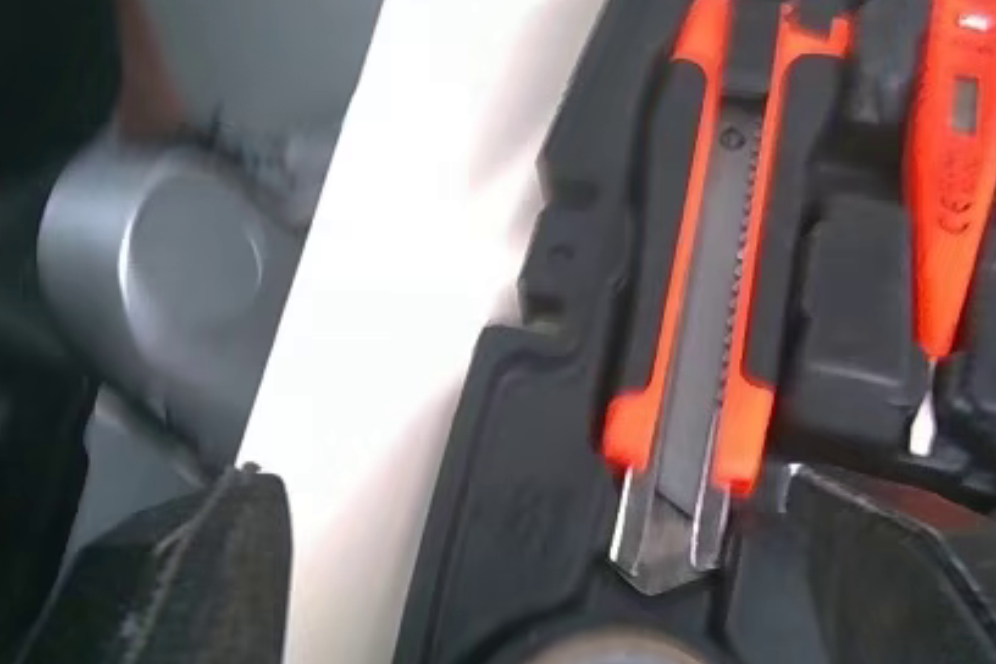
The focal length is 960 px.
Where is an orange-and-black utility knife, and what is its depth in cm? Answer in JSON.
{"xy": [748, 96], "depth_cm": 20.0}
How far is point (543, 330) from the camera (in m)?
0.176
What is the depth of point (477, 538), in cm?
16.1
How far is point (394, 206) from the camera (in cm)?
22.1
